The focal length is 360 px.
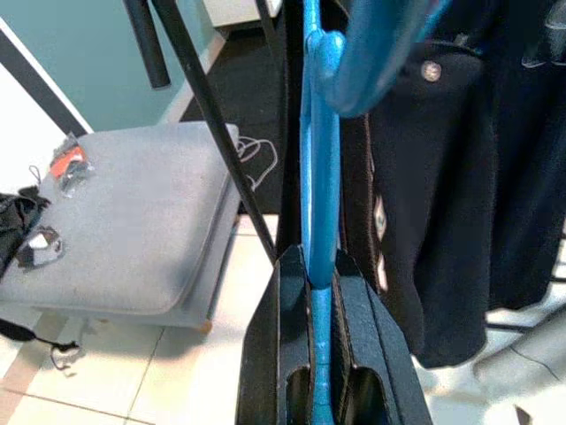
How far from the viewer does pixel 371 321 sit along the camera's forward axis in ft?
0.245

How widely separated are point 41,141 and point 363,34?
122.8cm

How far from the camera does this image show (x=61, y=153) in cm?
107.5

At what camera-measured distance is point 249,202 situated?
487 mm

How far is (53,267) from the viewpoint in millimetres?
743

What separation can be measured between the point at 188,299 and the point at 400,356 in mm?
723

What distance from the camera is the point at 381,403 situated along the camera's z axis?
0.063 m

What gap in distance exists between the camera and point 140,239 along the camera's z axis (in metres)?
0.741

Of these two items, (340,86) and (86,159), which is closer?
(340,86)

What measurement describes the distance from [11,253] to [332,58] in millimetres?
951

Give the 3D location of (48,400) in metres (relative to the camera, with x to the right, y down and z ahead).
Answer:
(-0.624, 0.520, 0.941)

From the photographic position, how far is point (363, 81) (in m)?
0.064

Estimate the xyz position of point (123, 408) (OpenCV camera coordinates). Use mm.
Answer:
(-394, 503, 873)

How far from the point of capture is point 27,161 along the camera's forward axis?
99.8 cm

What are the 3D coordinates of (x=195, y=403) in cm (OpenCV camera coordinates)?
(-20.6, 46.8, 83.5)

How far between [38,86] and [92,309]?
741mm

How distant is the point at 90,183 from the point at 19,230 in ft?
0.619

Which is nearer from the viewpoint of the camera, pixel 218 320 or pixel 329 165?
pixel 329 165

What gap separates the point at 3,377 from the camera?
0.917m

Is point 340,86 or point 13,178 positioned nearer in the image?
point 340,86
